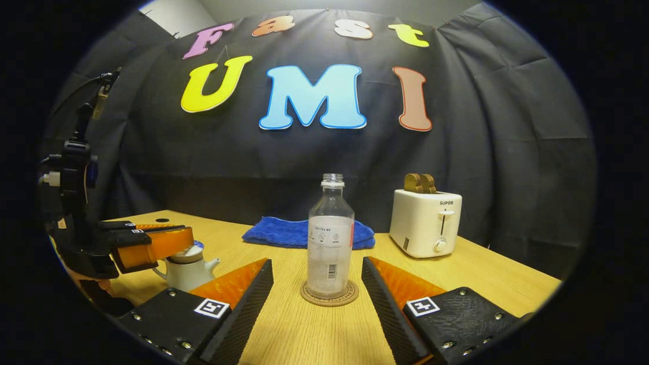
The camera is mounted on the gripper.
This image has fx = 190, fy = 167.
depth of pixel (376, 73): 0.543 meters
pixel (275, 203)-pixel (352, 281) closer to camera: pixel (352, 281)
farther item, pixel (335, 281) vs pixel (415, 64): pixel (415, 64)
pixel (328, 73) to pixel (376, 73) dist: 0.173 meters
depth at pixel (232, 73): 0.571 meters
